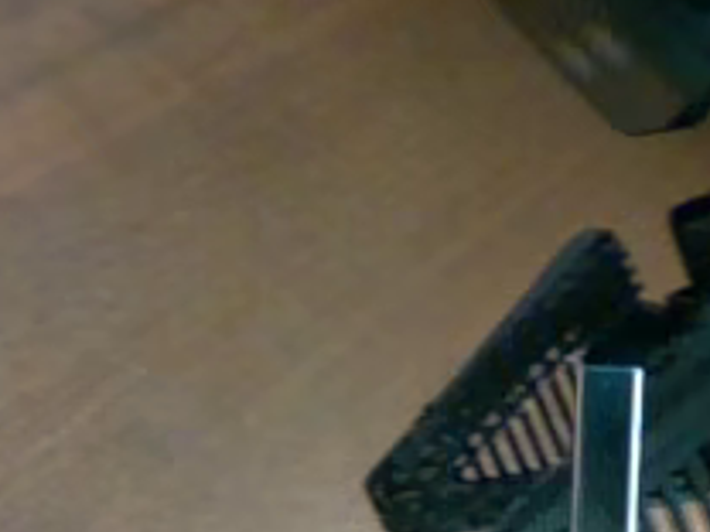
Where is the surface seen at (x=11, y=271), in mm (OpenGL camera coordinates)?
(-136, -4, -500)

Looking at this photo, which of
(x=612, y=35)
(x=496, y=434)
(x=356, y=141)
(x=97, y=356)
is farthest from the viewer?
(x=356, y=141)

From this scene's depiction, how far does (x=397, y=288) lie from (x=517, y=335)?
1.149 ft

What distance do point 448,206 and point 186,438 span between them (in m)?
0.209

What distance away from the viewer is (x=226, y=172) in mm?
571

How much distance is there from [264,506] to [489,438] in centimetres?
28.2

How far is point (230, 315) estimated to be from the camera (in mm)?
533

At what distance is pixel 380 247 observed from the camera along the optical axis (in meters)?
0.591

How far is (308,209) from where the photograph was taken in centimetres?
58.2

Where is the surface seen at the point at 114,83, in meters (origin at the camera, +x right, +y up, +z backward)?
(-0.107, 0.083, -0.568)

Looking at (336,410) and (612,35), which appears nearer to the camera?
(612,35)

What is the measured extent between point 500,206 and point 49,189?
0.793 ft

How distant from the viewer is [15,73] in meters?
0.546

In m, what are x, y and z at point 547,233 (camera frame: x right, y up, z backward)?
(0.113, 0.020, -0.651)

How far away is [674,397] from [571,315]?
7.6 centimetres

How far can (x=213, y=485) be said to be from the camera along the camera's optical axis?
1.599 ft

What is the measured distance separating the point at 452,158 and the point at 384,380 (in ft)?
0.507

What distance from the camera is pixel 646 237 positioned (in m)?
0.691

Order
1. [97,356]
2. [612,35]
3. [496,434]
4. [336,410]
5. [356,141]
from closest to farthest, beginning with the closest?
[612,35] → [496,434] → [97,356] → [336,410] → [356,141]

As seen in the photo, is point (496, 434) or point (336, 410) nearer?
point (496, 434)

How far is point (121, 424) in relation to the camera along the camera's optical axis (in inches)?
19.11

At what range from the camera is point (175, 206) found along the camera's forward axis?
0.549 metres
